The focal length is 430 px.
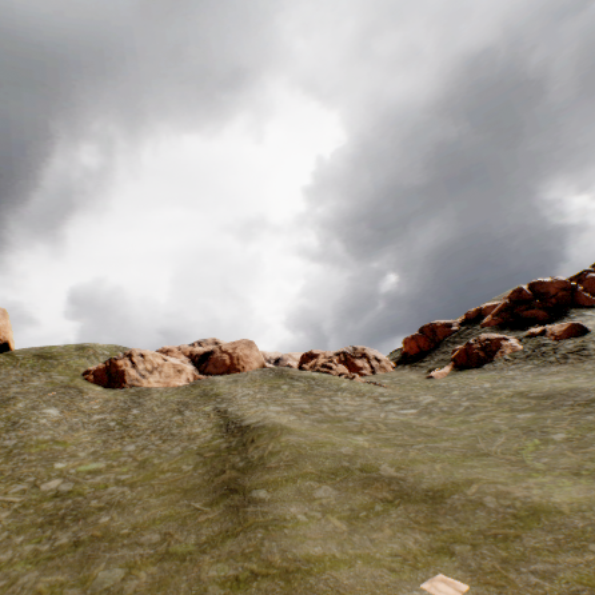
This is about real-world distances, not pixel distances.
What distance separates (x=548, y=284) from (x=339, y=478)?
45.3m

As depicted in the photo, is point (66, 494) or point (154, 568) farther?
point (66, 494)

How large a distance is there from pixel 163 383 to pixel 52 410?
15412mm

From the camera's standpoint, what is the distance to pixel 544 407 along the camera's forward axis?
90.2 ft

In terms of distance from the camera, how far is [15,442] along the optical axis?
3016cm

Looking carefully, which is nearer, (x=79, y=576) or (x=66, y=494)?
(x=79, y=576)

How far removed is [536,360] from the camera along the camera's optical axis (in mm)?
41228

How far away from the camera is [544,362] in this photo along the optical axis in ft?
132

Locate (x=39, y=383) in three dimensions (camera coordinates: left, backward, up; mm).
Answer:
(33929, -51330, -11441)

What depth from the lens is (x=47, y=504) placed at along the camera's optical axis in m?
20.4

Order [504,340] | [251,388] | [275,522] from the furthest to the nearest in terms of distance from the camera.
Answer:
1. [504,340]
2. [251,388]
3. [275,522]

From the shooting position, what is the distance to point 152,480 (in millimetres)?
21870

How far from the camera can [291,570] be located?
37.8 feet

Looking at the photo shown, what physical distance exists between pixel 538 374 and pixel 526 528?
89.7 ft

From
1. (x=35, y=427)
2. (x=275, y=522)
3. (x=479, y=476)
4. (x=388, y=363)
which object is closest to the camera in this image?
(x=275, y=522)

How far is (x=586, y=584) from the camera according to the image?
34.5ft

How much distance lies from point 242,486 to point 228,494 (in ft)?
2.80

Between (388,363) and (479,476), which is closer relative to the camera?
(479,476)

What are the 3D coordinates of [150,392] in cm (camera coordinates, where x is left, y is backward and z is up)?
(1730, -4710, -1133)

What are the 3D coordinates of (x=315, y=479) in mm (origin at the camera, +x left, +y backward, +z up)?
(-727, -18277, -8119)

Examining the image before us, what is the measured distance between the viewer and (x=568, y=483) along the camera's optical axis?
1614 centimetres

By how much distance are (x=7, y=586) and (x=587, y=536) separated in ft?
62.3

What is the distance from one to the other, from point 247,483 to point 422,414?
16.9 meters
